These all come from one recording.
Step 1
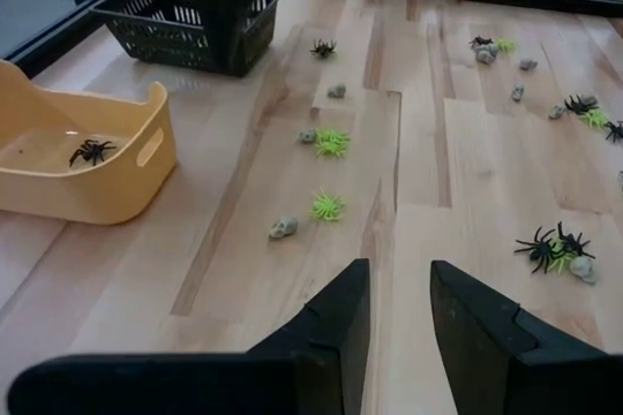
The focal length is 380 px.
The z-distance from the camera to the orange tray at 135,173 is 24 centimetres.
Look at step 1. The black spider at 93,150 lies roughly 30 centimetres from the fingertips.
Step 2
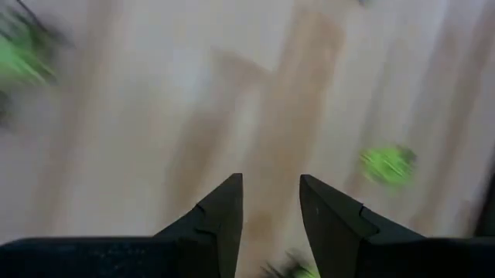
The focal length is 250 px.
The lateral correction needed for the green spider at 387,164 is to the right.
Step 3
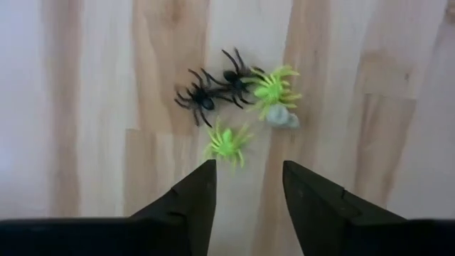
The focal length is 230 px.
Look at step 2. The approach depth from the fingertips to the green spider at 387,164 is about 9 centimetres.
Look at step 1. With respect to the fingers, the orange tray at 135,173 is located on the left.
